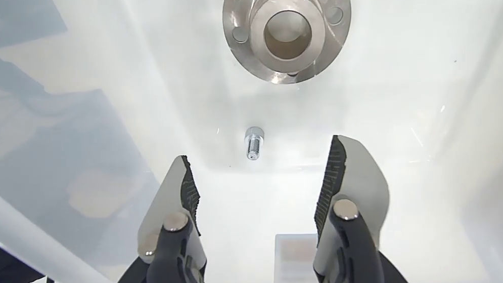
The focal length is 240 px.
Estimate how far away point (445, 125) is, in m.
0.148
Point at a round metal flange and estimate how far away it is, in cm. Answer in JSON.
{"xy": [286, 13], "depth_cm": 9.3}
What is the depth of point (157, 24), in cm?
11.2
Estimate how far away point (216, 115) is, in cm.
14.8
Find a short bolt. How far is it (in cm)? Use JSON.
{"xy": [252, 143], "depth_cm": 15.0}
